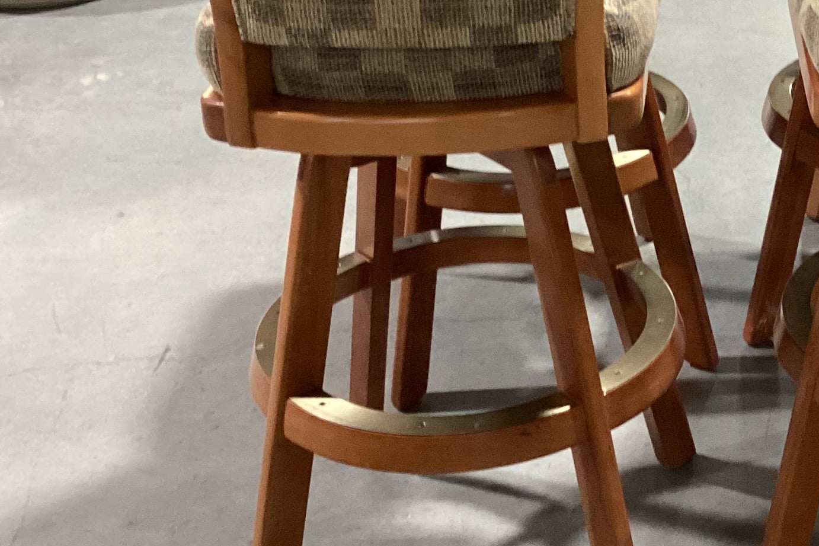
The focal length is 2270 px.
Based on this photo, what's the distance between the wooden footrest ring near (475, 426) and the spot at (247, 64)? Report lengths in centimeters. About 45 centimeters, straight-line.
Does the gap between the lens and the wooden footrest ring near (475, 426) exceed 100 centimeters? yes
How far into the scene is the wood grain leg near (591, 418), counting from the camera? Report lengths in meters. 2.40 meters or so.
